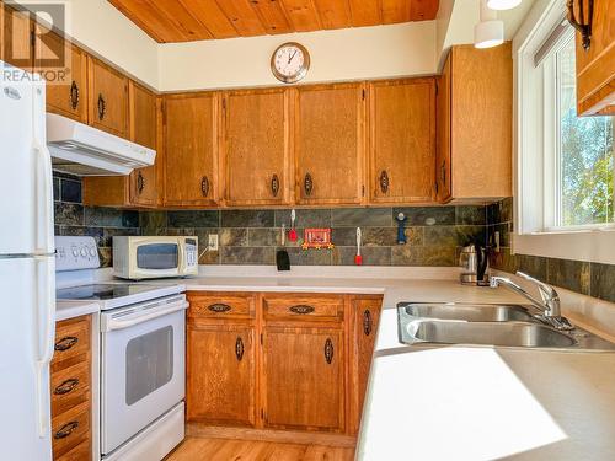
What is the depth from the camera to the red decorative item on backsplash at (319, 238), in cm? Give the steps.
Edges: (301, 245), (333, 245)
Real size across the view ~ 22.3 cm
Apparent size = 333 - 301 = 32 px
Focal length ~ 430 px
Distance from the camera = focal length * real size / apparent size = 430 * 22.3 / 32 = 299.7 cm
